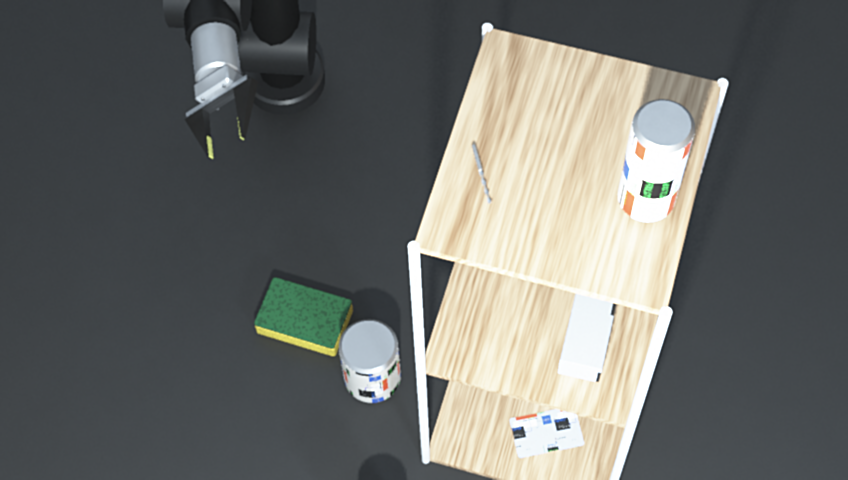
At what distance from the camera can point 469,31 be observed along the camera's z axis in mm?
2196

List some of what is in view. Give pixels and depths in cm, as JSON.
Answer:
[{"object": "sponge", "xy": [303, 316], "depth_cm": 196.0}]

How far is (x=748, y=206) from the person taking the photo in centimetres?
205.6

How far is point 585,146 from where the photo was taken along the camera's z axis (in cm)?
139.8

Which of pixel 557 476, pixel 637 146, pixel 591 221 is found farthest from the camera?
pixel 557 476

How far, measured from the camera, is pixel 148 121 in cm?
213.7

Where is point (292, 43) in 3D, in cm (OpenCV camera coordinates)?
(-17.9, -26.8, 202.6)

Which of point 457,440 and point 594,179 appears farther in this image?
point 457,440

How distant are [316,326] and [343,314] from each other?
0.039 metres

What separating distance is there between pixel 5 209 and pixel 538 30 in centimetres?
80.9

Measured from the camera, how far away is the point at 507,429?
6.257 ft

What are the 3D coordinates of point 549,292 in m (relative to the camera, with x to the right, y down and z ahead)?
(0.140, 0.059, 1.662)

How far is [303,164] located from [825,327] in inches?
29.48

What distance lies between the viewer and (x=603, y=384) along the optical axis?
5.286 ft

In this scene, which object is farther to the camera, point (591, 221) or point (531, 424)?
point (531, 424)

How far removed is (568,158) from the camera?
54.81 inches

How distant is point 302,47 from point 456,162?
0.690 m

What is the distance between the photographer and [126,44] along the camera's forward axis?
86.51 inches
